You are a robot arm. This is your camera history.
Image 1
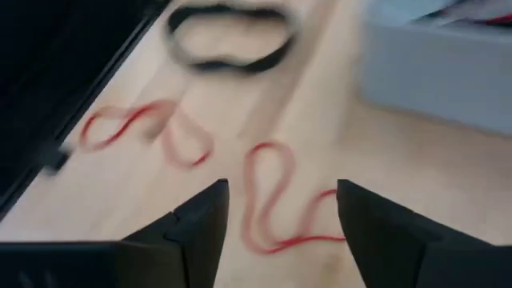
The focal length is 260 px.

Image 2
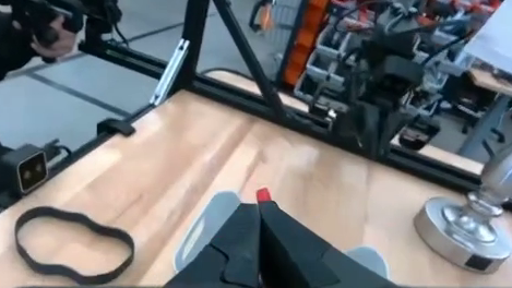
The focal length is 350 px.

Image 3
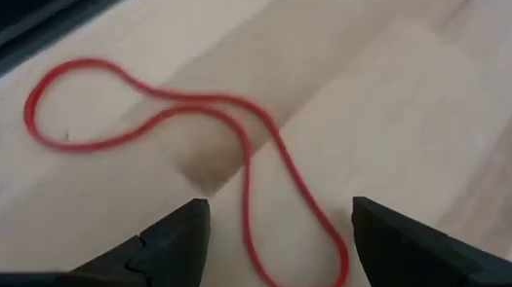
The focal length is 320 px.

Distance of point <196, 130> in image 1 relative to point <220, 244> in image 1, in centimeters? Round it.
14 centimeters
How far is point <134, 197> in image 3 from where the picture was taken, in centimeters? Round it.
Its depth is about 11 centimeters.
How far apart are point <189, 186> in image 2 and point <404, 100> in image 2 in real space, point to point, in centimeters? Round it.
Around 33 centimeters.
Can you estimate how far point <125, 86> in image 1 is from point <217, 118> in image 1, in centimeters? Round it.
Best guess: 11 centimeters.
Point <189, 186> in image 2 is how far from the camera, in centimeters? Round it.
About 50 centimeters.
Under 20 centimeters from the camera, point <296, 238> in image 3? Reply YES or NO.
YES
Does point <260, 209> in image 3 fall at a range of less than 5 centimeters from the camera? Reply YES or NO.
NO
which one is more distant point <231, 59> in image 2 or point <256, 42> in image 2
Looks like point <256, 42> in image 2.
